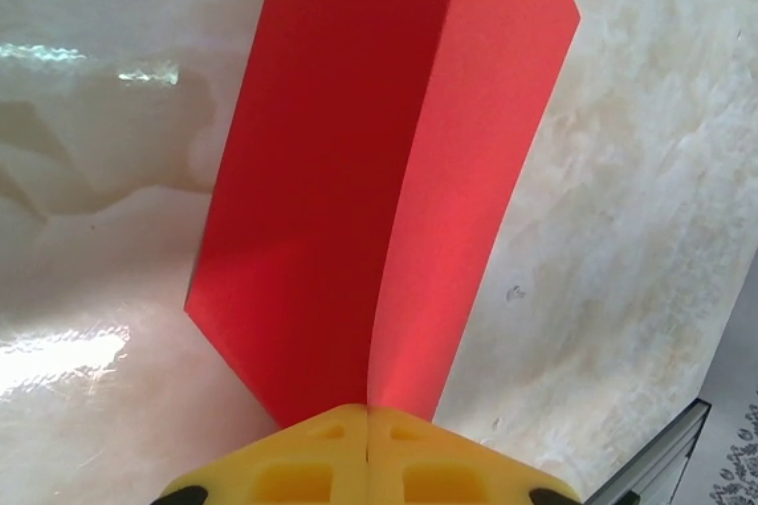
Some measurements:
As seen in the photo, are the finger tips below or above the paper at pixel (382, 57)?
In the photo, the finger tips are below the paper at pixel (382, 57).
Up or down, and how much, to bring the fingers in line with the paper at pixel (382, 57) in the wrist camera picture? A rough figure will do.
Estimate: 6 cm up.
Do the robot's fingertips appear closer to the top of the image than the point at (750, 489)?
Yes.
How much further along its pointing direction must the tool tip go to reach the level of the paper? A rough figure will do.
4 cm forward.
